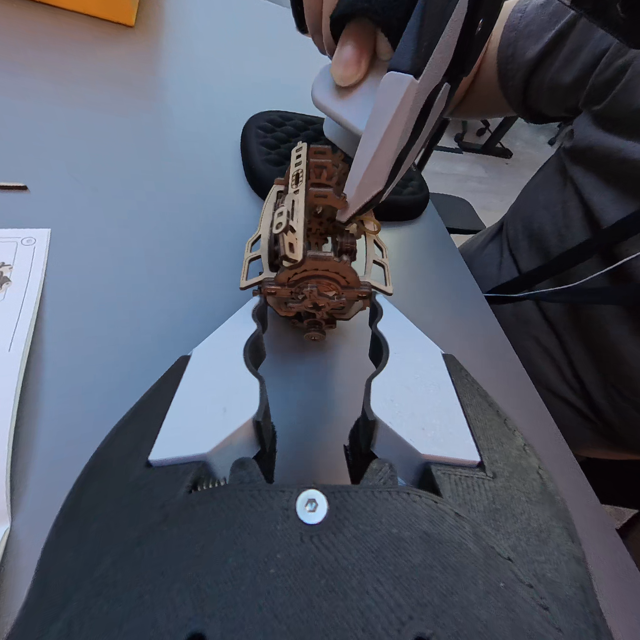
depth to the spot at (377, 559): 44 millimeters.
estimated depth of the spot at (565, 125): 2686 millimeters.
the spot at (617, 472) depth value: 395 millimeters.
the spot at (441, 56) distance from viewpoint: 120 millimeters.
deeper of the spot at (552, 10) and the spot at (135, 441): The spot at (552, 10).
Euclidean distance the spot at (441, 56) to the spot at (552, 10): 260 millimeters.
